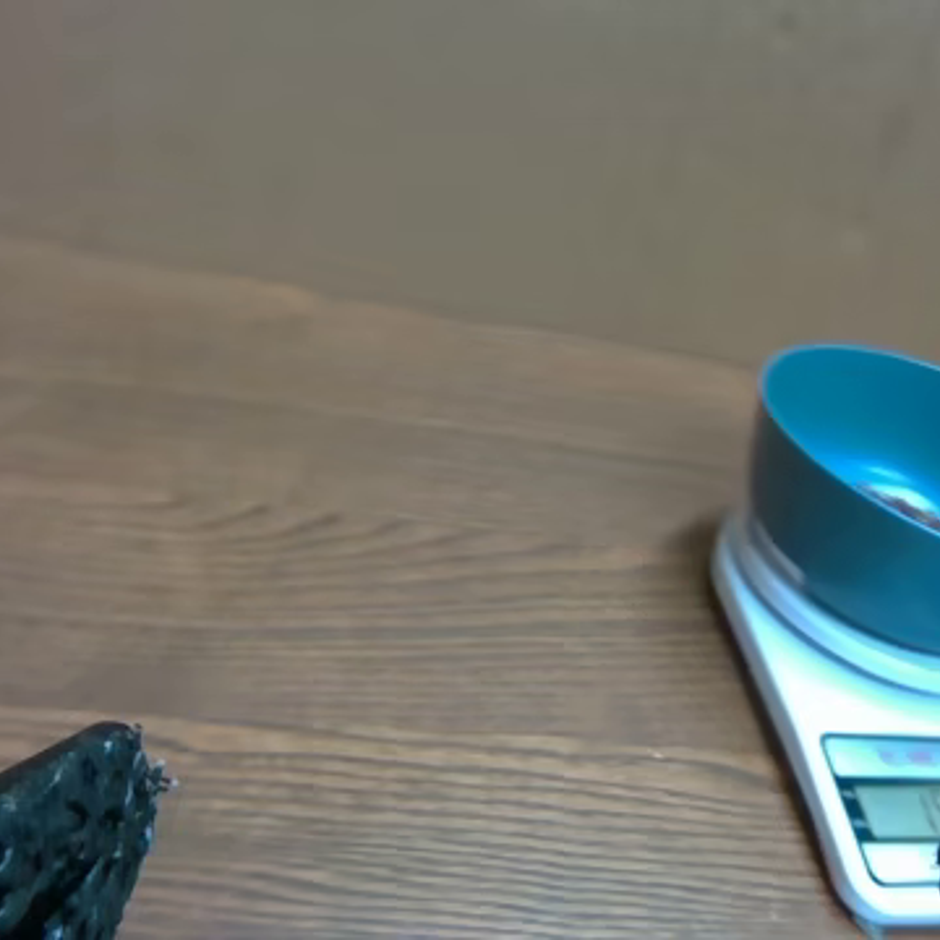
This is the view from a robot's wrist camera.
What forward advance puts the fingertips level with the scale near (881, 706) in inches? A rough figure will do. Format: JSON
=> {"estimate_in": 7}
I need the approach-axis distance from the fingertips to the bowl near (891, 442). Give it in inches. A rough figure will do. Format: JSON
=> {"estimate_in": 13}
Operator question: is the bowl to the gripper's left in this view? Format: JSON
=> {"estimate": false}
